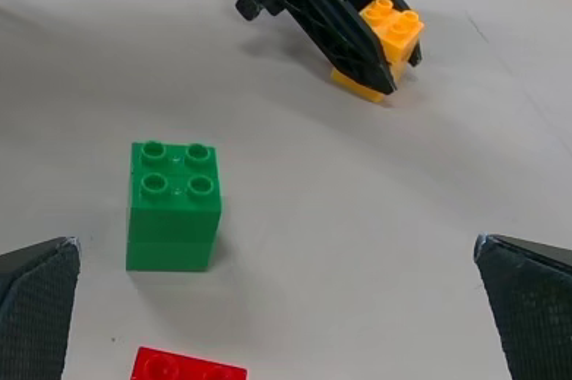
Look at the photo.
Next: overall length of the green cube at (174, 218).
4.6 cm
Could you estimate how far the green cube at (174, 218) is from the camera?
19.5 cm
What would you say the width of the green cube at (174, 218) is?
3.0 cm
